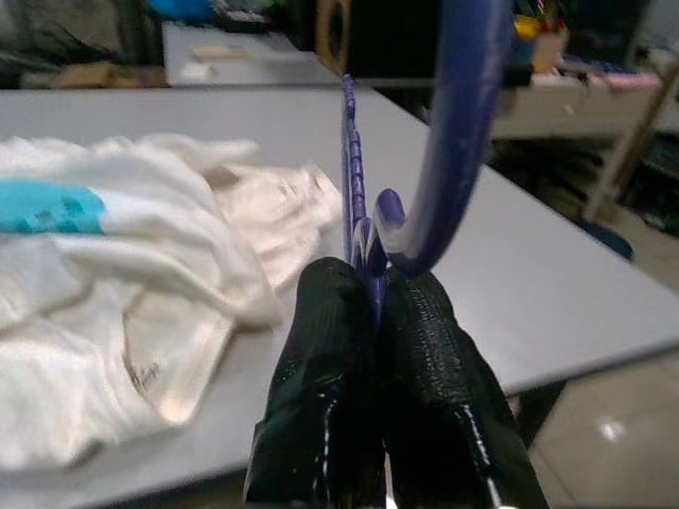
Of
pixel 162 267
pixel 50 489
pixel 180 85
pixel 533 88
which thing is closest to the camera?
pixel 50 489

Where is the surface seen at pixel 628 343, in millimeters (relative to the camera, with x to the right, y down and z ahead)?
(221, 69, 326)

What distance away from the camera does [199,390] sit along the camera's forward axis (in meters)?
0.251

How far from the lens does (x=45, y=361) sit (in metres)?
0.231

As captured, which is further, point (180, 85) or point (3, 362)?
point (180, 85)

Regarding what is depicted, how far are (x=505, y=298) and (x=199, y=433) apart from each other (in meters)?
0.254

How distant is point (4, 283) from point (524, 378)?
32.6 centimetres

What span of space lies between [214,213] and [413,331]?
257 millimetres

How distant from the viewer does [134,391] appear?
234mm

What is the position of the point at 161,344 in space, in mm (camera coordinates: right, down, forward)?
(-110, 56, 262)

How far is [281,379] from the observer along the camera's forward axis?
0.206 ft

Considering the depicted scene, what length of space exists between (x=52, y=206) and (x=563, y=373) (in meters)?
0.352

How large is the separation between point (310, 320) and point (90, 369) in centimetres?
22.1

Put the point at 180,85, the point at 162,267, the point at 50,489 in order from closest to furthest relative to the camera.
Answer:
1. the point at 50,489
2. the point at 162,267
3. the point at 180,85

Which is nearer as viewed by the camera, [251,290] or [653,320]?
[251,290]

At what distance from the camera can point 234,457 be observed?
22.5 cm

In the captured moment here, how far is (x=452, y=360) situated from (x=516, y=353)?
274 mm

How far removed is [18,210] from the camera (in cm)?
25.7

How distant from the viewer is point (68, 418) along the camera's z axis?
224 millimetres

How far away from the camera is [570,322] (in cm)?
33.7

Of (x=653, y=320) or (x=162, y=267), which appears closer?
(x=162, y=267)

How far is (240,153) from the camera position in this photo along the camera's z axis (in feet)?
1.311

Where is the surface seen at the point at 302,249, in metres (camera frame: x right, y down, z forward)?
(-0.032, -0.003, 0.373)
